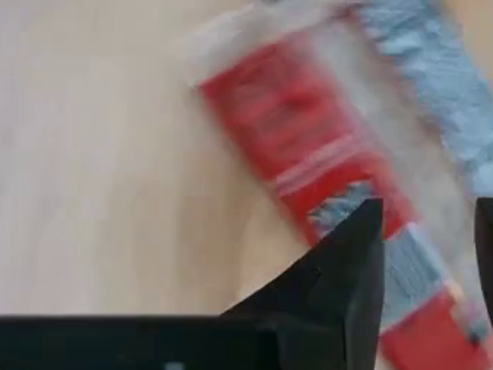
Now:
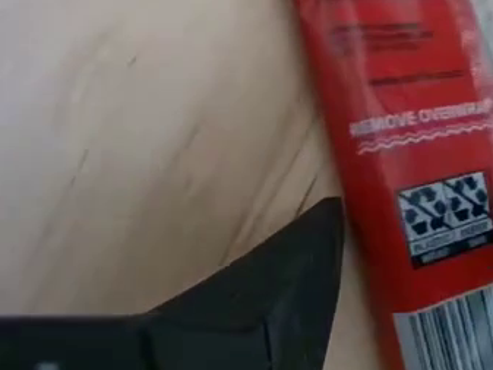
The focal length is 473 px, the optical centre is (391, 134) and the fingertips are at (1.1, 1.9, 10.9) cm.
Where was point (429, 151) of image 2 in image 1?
[323, 179]
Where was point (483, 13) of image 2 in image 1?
[340, 69]
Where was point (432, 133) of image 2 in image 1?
[323, 169]
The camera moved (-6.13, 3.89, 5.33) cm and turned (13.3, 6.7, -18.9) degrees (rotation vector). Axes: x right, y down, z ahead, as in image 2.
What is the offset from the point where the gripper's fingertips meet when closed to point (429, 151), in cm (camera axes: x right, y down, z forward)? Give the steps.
In image 1: (323, 179)
Lens distortion: small
Corrected for the turn = (323, 179) rotated by (-13.3, -6.7, 18.9) degrees = (231, 259)
Shift in x = 231 − 429 = -198 px
Pixels from centre = 231 − 391 = -160 px
Depth = (focal length × move right − pixels from centre × move ahead) / shift = (473 × (-6.13) − (-160) × 5.33) / (-198) = (-2899.49 − (-852.8)) / (-198) = -2046.69 / (-198) = 10.3 cm
Right of the camera = (x − centre x) × depth / focal length = (429 − 391) × 10.3 / 473 = 0.8 cm
Down from the camera = (y − centre y) × depth / focal length = (151 − 134) × 10.3 / 473 = 0.4 cm
From the fingertips = (right, down, depth) − fingertips = (0.8, 0.4, 10.3) − (1.1, 1.9, 10.9) = (-0.3, -1.5, -0.6) cm
Between the fingers? maybe
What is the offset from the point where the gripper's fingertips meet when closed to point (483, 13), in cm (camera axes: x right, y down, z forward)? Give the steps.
In image 1: (340, 69)
Lens distortion: small
Corrected for the turn = (340, 69) rotated by (-13.3, -6.7, 18.9) degrees = (291, 155)
Shift in x = 291 − 483 = -192 px
Pixels from centre = 291 − 391 = -100 px
Depth = (focal length × move right − pixels from centre × move ahead) / shift = (473 × (-6.13) − (-100) × 5.33) / (-192) = (-2899.49 − (-533)) / (-192) = -2366.49 / (-192) = 12.3 cm
Right of the camera = (x − centre x) × depth / focal length = (483 − 391) × 12.3 / 473 = 2.4 cm
Down from the camera = (y − centre y) × depth / focal length = (13 − 134) × 12.3 / 473 = -3.1 cm
From the fingertips = (right, down, depth) − fingertips = (2.4, -3.1, 12.3) − (1.1, 1.9, 10.9) = (1.3, -5.0, 1.4) cm
Between the fingers? no
